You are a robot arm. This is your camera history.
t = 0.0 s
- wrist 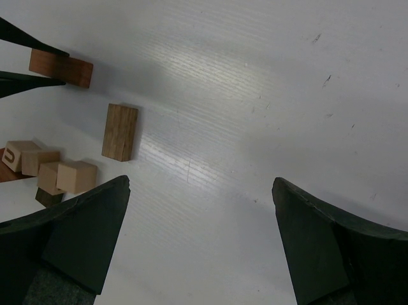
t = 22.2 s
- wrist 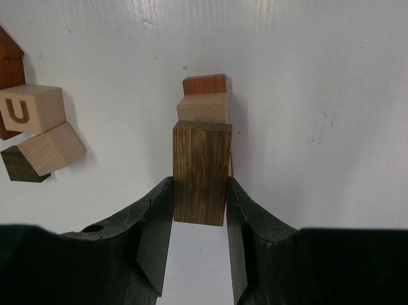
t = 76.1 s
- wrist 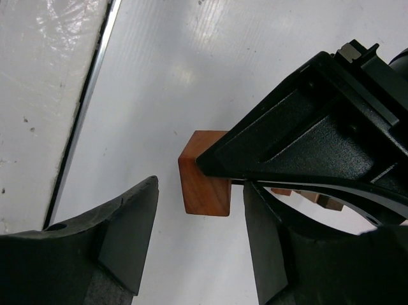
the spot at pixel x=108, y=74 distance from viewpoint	29.1 cm
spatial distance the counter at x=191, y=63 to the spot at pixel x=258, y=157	22.2 cm
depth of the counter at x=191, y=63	31.7 cm
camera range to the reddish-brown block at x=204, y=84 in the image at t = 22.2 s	17.4 cm
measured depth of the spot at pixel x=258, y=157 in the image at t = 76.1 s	13.4 cm
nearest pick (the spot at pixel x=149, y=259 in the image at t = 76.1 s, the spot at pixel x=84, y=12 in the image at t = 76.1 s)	the spot at pixel x=84, y=12 in the image at t = 76.1 s
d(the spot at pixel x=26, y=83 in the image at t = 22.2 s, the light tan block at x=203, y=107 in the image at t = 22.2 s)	15.4 cm
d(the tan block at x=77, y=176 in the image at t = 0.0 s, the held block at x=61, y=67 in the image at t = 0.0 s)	13.0 cm
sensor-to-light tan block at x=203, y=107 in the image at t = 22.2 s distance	15.0 cm
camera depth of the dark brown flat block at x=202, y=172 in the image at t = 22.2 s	13.2 cm
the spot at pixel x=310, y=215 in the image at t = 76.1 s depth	44.7 cm
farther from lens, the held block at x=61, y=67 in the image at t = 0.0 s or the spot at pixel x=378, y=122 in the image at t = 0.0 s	the held block at x=61, y=67 in the image at t = 0.0 s
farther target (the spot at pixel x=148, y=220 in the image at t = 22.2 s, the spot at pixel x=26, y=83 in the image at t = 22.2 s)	the spot at pixel x=26, y=83 in the image at t = 22.2 s
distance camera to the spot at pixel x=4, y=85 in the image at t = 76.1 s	26.0 cm
